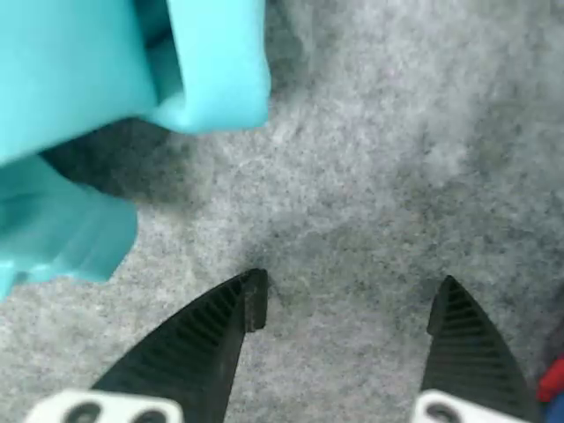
<question>Could you estimate how far the spot at [99, 279] is from the camera? Answer in a sentence.</question>
<answer>It's roughly 87mm from the lens.</answer>
<question>What's the 3D distance the spot at [314, 256] to the spot at [315, 34]? Tell me briefly.</question>
<answer>Approximately 60mm.</answer>
<question>Tell me if the spot at [511, 177] is nearer to the camera than 50mm.</question>
<answer>nope</answer>
<question>Guess how far the spot at [521, 56] is from the lens. Tell me briefly.</question>
<answer>Roughly 103mm.</answer>
